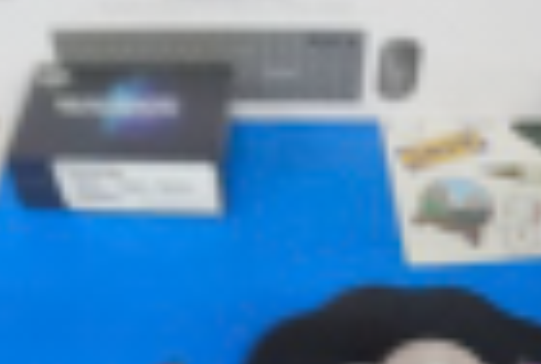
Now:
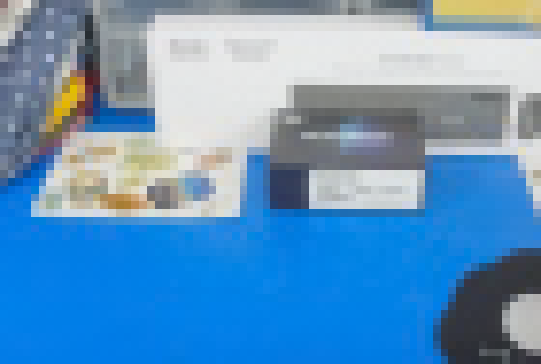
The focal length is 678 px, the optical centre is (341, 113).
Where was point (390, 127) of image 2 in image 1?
[181, 90]
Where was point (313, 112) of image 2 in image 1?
[81, 67]
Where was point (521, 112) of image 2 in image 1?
[383, 62]
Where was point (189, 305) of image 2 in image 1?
out of view
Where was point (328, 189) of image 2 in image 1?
[87, 186]
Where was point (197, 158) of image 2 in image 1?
out of view
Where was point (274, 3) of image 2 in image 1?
out of view
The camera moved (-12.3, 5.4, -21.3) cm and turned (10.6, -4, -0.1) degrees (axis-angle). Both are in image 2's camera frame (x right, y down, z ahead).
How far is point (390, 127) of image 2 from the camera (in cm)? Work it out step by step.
Match in image 1: (181, 90)
Lens distortion: small
Corrected for the turn = (181, 90) rotated by (-10.6, 4, 0.1) degrees = (229, 215)
Shift in x = 229 - 390 = -161 px
Pixels from centre = 229 - 341 = -112 px
Depth = (focal length * move right - pixels from centre * move ahead) / shift = (678 * (-12.3) - (-112) * (-21.3)) / (-161) = (-8339.4 - 2385.6) / (-161) = -10725 / (-161) = 66.6 cm
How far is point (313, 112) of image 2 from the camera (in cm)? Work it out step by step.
Match in image 1: (81, 67)
Lens distortion: too large to triangulate
Estimated depth ≈ 68.2 cm
